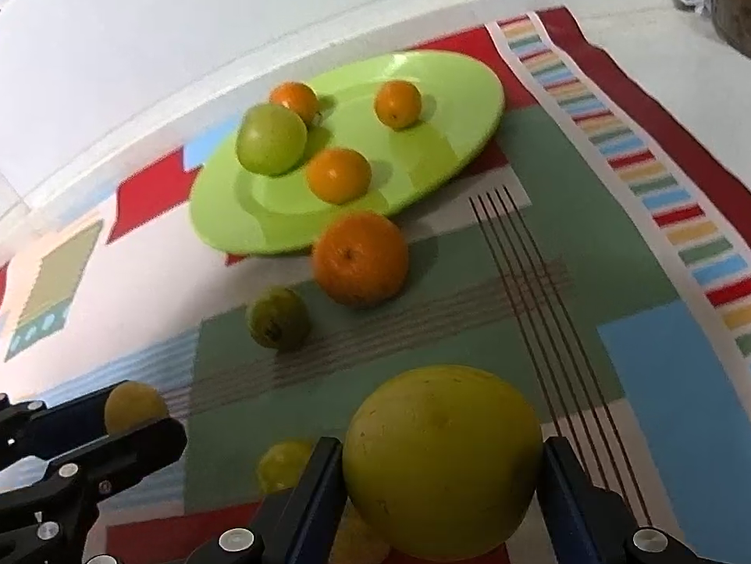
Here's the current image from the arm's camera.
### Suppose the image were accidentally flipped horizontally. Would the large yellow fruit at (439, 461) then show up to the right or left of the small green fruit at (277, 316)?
Left

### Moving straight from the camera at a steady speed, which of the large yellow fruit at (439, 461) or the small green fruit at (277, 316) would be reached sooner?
The large yellow fruit

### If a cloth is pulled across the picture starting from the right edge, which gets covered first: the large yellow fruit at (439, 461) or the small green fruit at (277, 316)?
The large yellow fruit

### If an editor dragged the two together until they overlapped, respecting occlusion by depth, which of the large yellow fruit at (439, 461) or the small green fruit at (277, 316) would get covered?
The small green fruit

